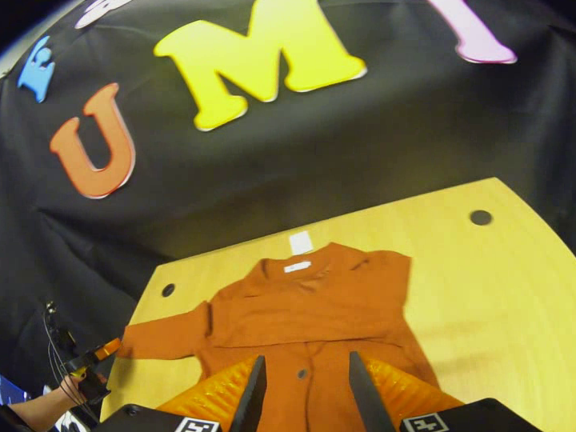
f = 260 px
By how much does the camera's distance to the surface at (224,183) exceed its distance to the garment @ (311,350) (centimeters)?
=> 23.1
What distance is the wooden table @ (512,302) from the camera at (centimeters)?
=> 27.3
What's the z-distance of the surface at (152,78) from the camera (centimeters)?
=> 43.5
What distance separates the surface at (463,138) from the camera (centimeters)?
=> 48.2
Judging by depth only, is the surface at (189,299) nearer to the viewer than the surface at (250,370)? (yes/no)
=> no
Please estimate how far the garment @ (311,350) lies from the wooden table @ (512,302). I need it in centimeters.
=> 35.3
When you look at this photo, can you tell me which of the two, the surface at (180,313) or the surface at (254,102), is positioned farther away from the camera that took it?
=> surface at (180,313)
